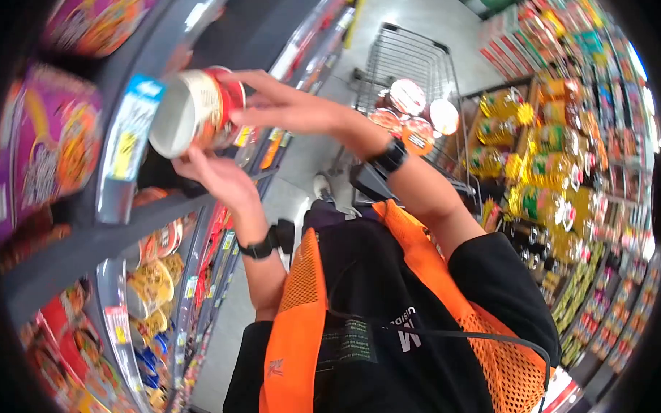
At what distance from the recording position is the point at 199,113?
0.215 metres

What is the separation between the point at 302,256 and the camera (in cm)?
46.5

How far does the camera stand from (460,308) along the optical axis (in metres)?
0.193

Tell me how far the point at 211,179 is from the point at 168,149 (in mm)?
92

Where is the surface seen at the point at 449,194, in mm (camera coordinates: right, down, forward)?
(189, -18, 319)

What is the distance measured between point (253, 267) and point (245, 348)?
0.510 ft

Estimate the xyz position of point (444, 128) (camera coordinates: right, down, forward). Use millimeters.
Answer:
(456, -308, 764)

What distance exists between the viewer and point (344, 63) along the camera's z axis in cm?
132.3

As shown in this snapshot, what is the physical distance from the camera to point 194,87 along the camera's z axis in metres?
0.205

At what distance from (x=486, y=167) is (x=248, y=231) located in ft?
3.955

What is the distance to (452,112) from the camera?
75.5cm

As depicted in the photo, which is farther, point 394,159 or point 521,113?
point 521,113

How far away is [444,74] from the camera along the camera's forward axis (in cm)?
81.0

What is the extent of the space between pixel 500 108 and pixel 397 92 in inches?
28.40

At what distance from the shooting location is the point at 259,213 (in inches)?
13.38

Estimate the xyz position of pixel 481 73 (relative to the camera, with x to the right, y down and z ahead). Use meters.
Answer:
(1.243, -1.083, 1.265)

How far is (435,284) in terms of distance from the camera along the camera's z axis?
0.244 m

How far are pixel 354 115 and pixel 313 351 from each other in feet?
0.962

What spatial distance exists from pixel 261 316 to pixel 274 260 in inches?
5.36
